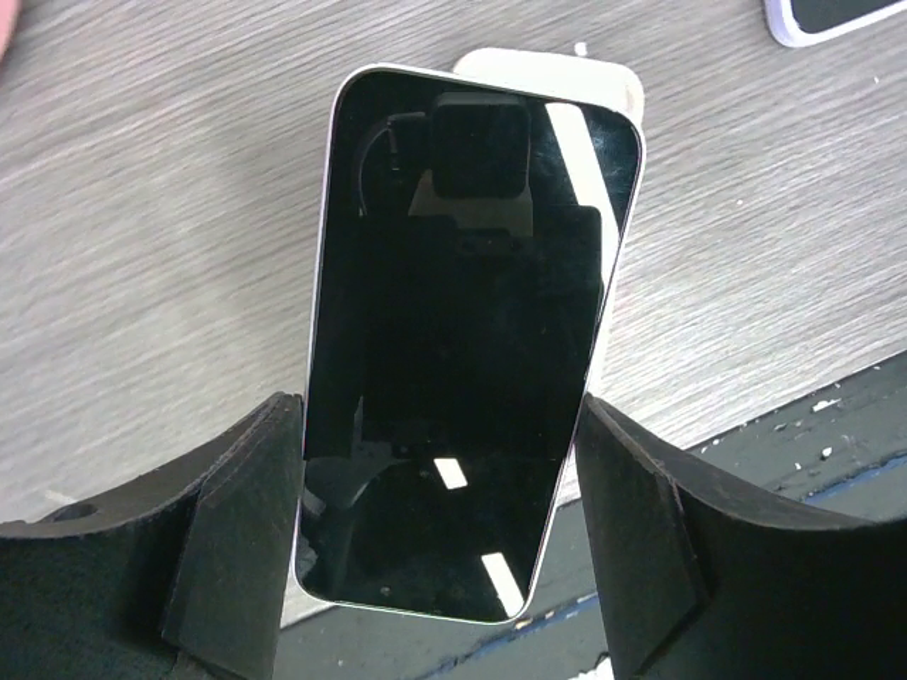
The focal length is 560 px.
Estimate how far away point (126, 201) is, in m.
0.204
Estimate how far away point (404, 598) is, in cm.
15.9
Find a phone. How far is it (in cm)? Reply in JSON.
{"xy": [454, 354], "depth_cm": 13.9}
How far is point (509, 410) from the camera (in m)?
0.144
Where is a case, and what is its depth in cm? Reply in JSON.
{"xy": [560, 71], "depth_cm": 21.5}
